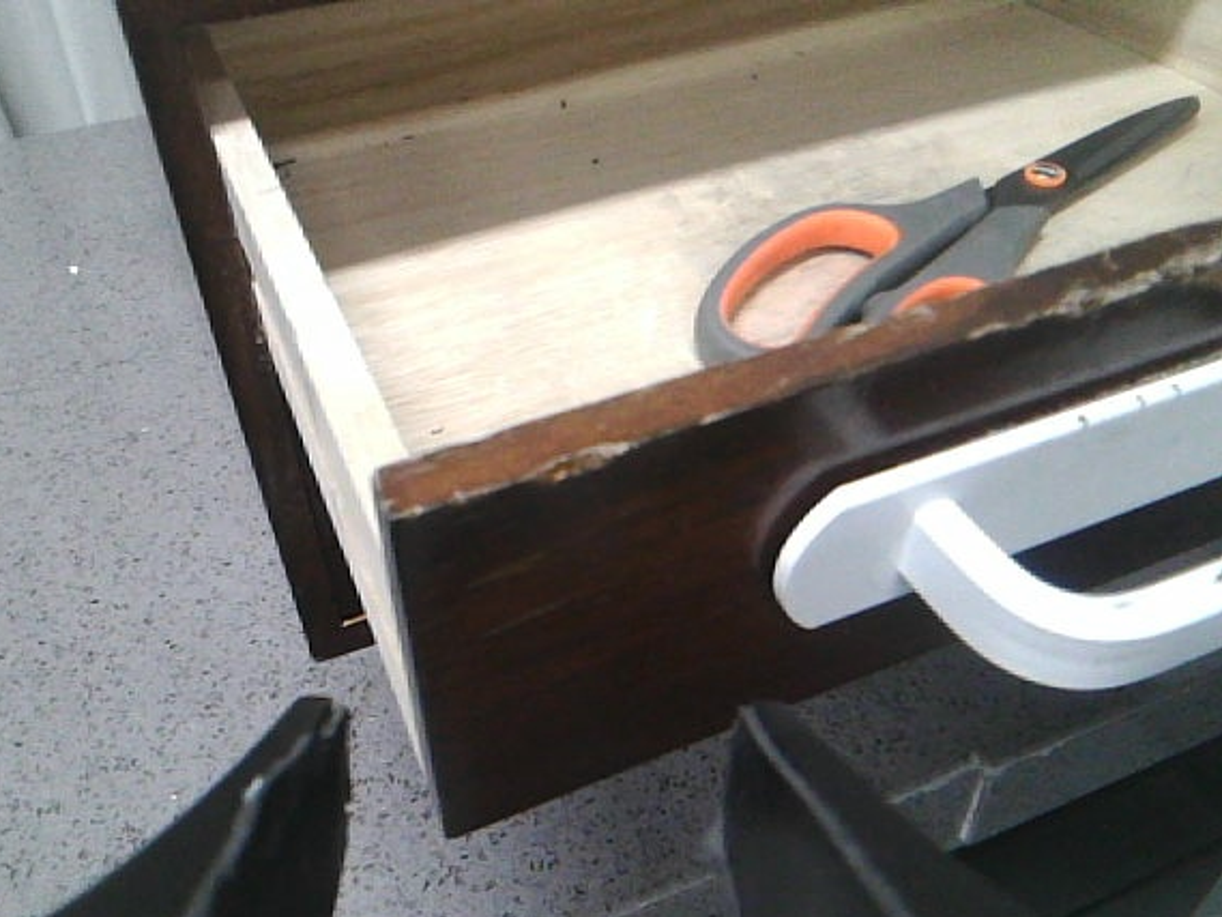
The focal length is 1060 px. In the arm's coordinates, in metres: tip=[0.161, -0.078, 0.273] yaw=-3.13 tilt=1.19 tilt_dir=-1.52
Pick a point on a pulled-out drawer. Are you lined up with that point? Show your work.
Pulled-out drawer: at (557, 578)
Where the gripper would land if lowered straight down: below the picture
Offset right in the picture ≈ 0.002 m
Offset up in the picture ≈ 0.030 m
Picture right, in the arm's axes = (cos(yaw), sin(yaw)) = (cos(-3.13), sin(-3.13)) = (-1.000, -0.012)
Picture up, in the arm's axes = (-sin(yaw), cos(yaw)) = (0.012, -1.000)
Move = offset right × picture right + offset up × picture up = 0.002 × (-1.000, -0.012) + 0.030 × (0.012, -1.000) = (-0.002, -0.030) m
Goal = tip + move = (0.161, -0.078) + (-0.002, -0.030) = (0.159, -0.108) m
Distance to move = √((-0.002)² + (-0.030)²) = 0.030 m
Lined up (within 0.02 m)? 0.030 ≥ 0.02, so no
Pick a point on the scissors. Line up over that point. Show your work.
Scissors: at (924, 226)
Where the gripper would land if lowered straight down: below the picture
Offset right in the picture ≈ 0.100 m
Offset up in the picture ≈ 0.191 m
Picture right, in the arm's axes = (cos(yaw), sin(yaw)) = (cos(-3.13), sin(-3.13)) = (-1.000, -0.012)
Picture up, in the arm's axes = (-sin(yaw), cos(yaw)) = (0.012, -1.000)
Move = offset right × picture right + offset up × picture up = 0.100 × (-1.000, -0.012) + 0.191 × (0.012, -1.000) = (-0.098, -0.192) m
Goal = tip + move = (0.161, -0.078) + (-0.098, -0.192) = (0.063, -0.270) m
Distance to move = √((-0.098)² + (-0.192)²) = 0.216 m
Lined up to begin with (within 0.02 m)? 0.216 ≥ 0.02, so no
